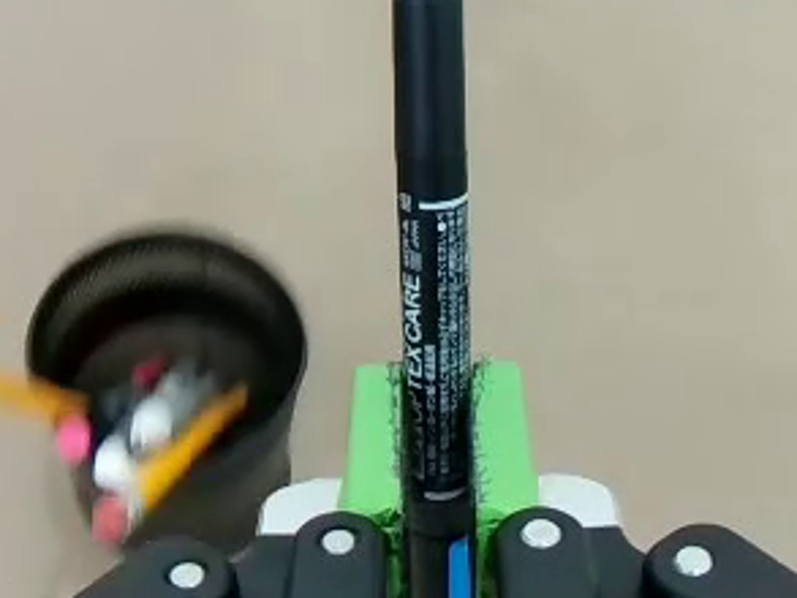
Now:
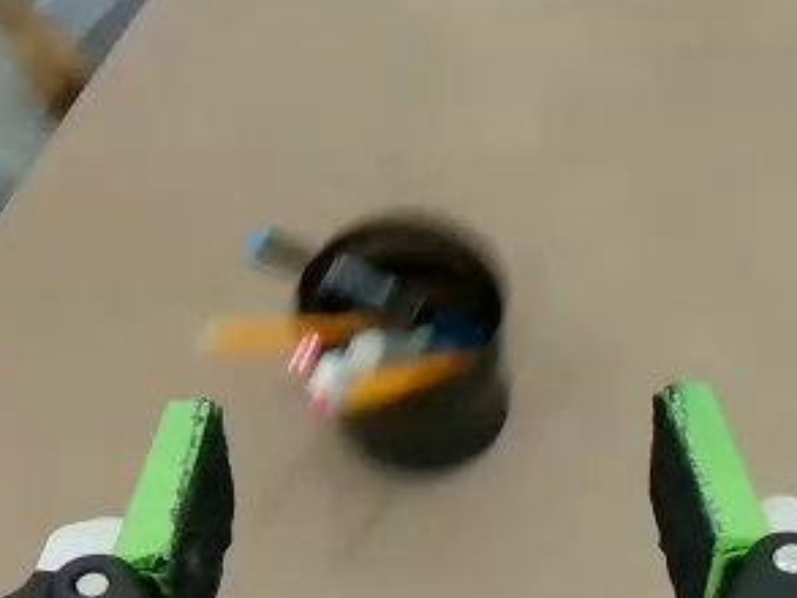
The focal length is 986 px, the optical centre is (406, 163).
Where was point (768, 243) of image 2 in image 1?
[599, 246]
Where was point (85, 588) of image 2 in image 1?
on the gripper
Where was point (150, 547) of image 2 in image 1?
on the gripper
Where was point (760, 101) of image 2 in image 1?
[584, 91]
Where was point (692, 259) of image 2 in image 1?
[514, 260]
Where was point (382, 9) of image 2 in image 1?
out of view
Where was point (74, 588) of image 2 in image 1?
on the gripper
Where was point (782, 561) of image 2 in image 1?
on the gripper
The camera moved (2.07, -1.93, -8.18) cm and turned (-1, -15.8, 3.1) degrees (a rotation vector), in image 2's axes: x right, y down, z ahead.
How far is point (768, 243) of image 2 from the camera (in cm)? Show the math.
Same point in image 1: (599, 246)
Lens distortion: too large to triangulate
Estimated depth ≈ 48.3 cm
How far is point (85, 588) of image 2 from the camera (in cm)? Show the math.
Same point in image 1: it moves with the camera, so can't triangulate
Estimated depth ≈ 9.7 cm
